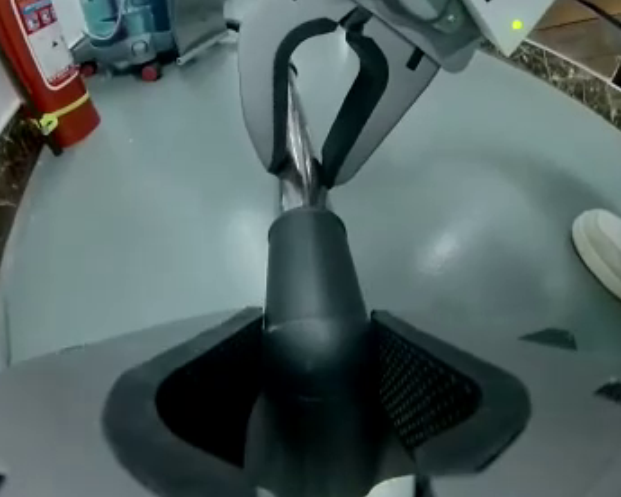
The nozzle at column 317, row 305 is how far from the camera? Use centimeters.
approx. 9.5 cm
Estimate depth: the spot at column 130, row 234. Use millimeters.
approx. 312 mm
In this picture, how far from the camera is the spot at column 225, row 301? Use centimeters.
approx. 27.2 cm
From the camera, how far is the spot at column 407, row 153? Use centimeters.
approx. 39.4 cm
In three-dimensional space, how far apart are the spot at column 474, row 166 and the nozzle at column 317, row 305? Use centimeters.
approx. 41.0 cm
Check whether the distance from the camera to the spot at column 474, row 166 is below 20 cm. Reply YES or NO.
NO
